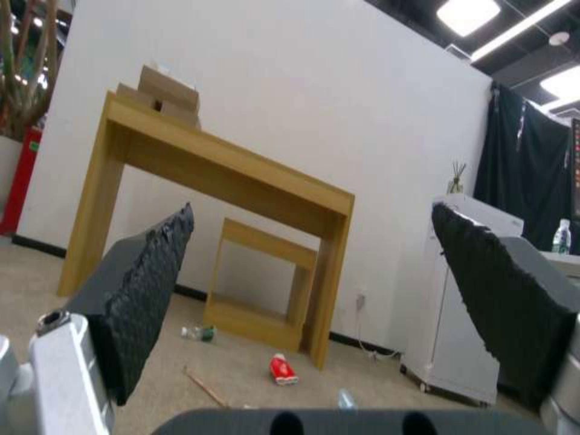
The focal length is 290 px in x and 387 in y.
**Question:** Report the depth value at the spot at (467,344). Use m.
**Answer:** 1.866 m

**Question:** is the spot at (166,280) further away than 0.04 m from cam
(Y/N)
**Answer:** Y

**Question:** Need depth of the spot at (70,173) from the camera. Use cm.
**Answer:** 184.7 cm

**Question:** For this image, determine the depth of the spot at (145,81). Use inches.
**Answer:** 56.4 in

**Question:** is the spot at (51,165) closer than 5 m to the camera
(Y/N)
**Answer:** Y

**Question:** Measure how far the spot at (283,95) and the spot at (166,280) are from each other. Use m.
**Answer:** 2.186 m

